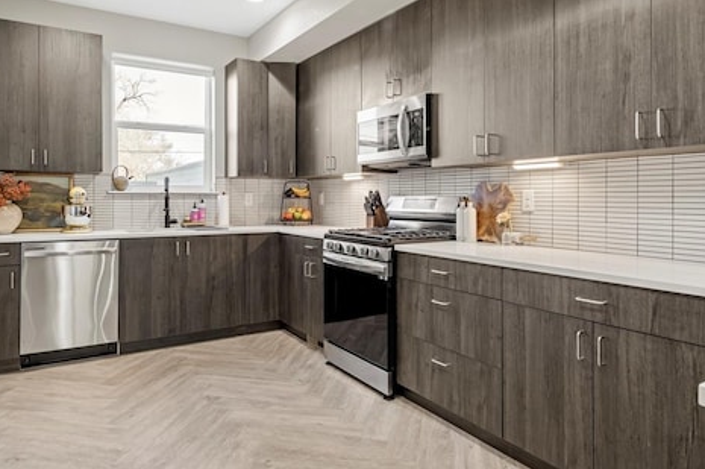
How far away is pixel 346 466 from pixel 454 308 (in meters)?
0.93

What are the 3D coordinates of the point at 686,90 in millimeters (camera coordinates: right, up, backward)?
(1265, 544, -2109)

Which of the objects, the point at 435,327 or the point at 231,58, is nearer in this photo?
the point at 435,327

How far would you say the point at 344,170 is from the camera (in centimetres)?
446

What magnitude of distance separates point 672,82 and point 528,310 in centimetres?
105

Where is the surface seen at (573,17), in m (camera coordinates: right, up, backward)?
(1.01, 0.99, -2.56)

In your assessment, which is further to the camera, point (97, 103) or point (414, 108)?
point (97, 103)

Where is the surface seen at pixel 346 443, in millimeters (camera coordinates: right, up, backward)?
(-30, -1024, -2623)

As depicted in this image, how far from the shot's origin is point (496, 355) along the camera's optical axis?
8.22 feet

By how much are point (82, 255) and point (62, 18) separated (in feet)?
6.68

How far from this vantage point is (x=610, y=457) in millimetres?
1985

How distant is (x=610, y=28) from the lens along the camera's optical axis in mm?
2395

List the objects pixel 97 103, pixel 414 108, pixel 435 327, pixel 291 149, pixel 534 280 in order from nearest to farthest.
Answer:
pixel 534 280
pixel 435 327
pixel 414 108
pixel 97 103
pixel 291 149

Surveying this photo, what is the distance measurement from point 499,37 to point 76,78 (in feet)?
10.5

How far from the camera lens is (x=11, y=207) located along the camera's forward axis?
13.4 feet

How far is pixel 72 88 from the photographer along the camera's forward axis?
13.9ft

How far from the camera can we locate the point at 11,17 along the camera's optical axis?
169 inches

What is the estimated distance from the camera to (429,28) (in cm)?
349

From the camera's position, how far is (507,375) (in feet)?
8.03

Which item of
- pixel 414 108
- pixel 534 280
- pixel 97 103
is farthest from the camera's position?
pixel 97 103

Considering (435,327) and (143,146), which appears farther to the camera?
(143,146)

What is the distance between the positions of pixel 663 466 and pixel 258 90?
4.36 meters

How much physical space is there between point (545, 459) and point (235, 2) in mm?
3986
